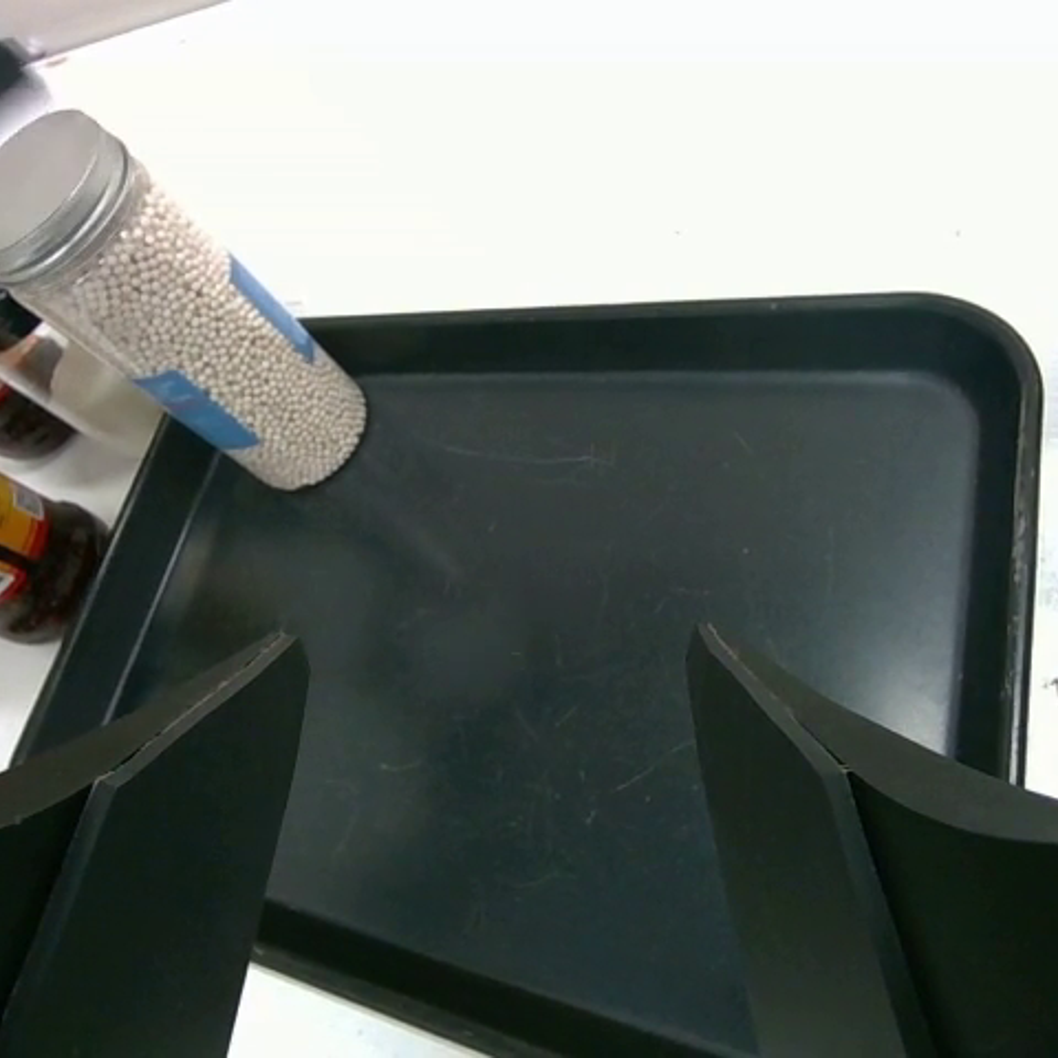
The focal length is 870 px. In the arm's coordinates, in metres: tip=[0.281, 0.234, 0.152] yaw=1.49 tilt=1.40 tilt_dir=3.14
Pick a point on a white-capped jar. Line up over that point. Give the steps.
White-capped jar: at (67, 221)
Going straight down, the gripper lands at: (687, 802)
Error right in the image ≈ -0.126 m
Error up in the image ≈ 0.142 m
Image right, in the arm's axes = (cos(yaw), sin(yaw)) = (cos(1.49), sin(1.49)) = (0.081, 0.997)
Image up, in the arm's axes = (-sin(yaw), cos(yaw)) = (-0.997, 0.081)
Move = error right × image right + error up × image up = -0.126 × (0.081, 0.997) + 0.142 × (-0.997, 0.081) = (-0.152, -0.114) m
Goal = tip + move = (0.281, 0.234) + (-0.152, -0.114) = (0.129, 0.120) m
Distance to move = √((-0.152)² + (-0.114)²) = 0.190 m
Lined up to begin with (within 0.02 m)? 0.190 ≥ 0.02, so no
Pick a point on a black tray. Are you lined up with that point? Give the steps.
Black tray: at (576, 483)
Going straight down, the gripper lands at: (687, 802)
Error right in the image ≈ -0.028 m
Error up in the image ≈ 0.116 m
Image right, in the arm's axes = (cos(yaw), sin(yaw)) = (cos(1.49), sin(1.49)) = (0.081, 0.997)
Image up, in the arm's axes = (-sin(yaw), cos(yaw)) = (-0.997, 0.081)
Move = error right × image right + error up × image up = -0.028 × (0.081, 0.997) + 0.116 × (-0.997, 0.081) = (-0.118, -0.019) m
Goal = tip + move = (0.281, 0.234) + (-0.118, -0.019) = (0.163, 0.215) m
Distance to move = √((-0.118)² + (-0.019)²) = 0.120 m
Lined up (within 0.02 m)? 0.120 ≥ 0.02, so no
